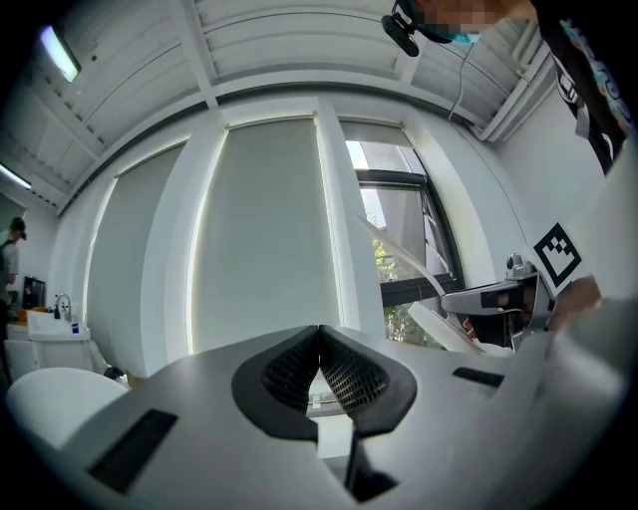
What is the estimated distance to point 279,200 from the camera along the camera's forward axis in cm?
92.9

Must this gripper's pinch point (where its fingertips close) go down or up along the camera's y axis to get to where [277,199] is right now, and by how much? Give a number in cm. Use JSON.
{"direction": "up", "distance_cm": 40.9}

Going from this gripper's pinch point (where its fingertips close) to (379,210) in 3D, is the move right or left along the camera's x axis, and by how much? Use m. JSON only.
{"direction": "right", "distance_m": 0.548}

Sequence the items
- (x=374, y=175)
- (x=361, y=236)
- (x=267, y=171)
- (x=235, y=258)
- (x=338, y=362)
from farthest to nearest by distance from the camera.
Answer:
1. (x=374, y=175)
2. (x=267, y=171)
3. (x=235, y=258)
4. (x=361, y=236)
5. (x=338, y=362)

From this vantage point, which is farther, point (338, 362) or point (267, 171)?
point (267, 171)

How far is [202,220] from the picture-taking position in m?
0.900

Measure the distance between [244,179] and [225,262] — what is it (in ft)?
2.049

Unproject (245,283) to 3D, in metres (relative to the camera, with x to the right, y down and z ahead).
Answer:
(-0.415, 0.166, 0.790)

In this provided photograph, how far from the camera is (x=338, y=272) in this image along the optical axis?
2.599 ft

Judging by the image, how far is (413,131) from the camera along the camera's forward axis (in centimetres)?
123.6

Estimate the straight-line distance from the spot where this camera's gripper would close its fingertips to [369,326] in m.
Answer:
0.562

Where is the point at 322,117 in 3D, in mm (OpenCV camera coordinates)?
(25, -1078, 937)

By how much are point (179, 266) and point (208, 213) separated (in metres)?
0.419

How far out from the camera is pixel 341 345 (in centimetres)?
7.7

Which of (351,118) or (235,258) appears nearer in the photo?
(235,258)

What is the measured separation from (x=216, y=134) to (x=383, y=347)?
1846mm

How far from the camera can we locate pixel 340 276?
775mm

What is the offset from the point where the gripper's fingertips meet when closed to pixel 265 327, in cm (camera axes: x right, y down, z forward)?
(-29.4, 33.8, 62.0)

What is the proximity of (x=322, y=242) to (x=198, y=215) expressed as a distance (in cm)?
90.8

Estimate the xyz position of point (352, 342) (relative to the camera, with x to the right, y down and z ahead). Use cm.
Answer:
(1.8, 4.9, 7.6)

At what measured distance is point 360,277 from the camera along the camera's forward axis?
62.6 cm

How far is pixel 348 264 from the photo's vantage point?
67.5 centimetres

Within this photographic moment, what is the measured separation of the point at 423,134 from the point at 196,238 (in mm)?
2245

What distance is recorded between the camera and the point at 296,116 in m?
1.171

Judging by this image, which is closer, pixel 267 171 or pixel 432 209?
pixel 267 171

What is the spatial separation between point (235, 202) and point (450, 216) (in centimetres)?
178.0

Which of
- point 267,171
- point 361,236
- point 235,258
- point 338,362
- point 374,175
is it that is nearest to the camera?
point 338,362
